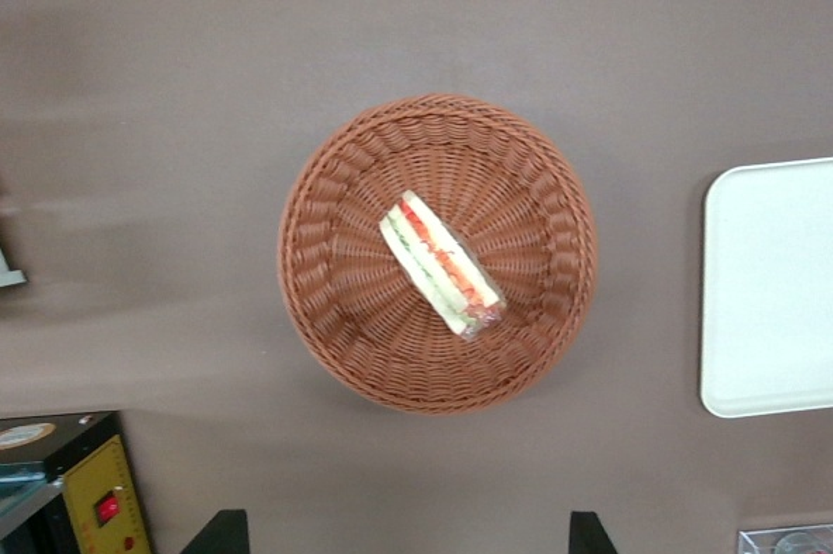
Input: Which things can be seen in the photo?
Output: Basket, sandwich, white tray, black and yellow device, gripper tips
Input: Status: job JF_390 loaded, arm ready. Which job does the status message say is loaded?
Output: The loaded job is JF_390.
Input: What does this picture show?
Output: A wrapped sandwich lies in a round woven basket on a grey surface, with a white tray to the right and a black and yellow device at the lower left.
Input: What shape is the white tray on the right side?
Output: It looks rectangular with rounded corners.
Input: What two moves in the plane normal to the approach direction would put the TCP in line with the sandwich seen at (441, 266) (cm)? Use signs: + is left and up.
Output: [-0.3, +6.8]
